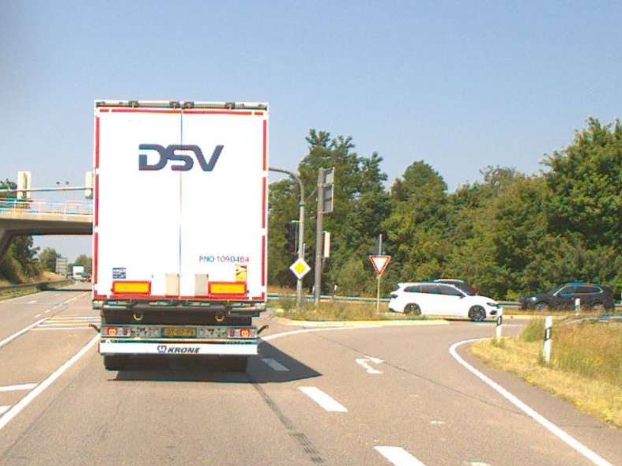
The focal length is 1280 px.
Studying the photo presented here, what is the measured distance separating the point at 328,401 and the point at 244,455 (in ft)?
16.5

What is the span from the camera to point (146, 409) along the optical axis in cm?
1460

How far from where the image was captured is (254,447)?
37.9 feet

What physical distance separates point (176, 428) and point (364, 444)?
2.09 meters

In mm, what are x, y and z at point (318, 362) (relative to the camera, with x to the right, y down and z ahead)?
(121, 2333, 24302)

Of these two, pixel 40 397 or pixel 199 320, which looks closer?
pixel 40 397

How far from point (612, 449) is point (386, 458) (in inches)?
98.9

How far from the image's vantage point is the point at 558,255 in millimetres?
72182

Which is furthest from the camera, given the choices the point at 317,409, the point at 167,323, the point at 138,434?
the point at 167,323

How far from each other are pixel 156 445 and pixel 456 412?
190 inches

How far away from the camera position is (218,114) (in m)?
18.7

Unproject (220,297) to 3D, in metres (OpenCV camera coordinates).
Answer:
(-1.31, 0.89, 18.40)

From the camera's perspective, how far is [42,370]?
2033 centimetres

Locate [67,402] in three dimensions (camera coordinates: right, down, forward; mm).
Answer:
(-2946, 1952, 15222)

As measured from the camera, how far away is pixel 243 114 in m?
18.7

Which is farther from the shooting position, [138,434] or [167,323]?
[167,323]

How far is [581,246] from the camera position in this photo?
235 feet

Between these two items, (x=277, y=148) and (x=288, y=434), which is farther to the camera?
(x=277, y=148)

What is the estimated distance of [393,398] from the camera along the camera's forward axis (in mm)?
16918

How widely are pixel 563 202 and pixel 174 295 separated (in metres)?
57.6

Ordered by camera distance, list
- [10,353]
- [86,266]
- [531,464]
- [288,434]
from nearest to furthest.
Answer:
[531,464], [288,434], [86,266], [10,353]

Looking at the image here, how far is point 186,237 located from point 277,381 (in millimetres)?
2479

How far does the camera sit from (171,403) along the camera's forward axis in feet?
50.8
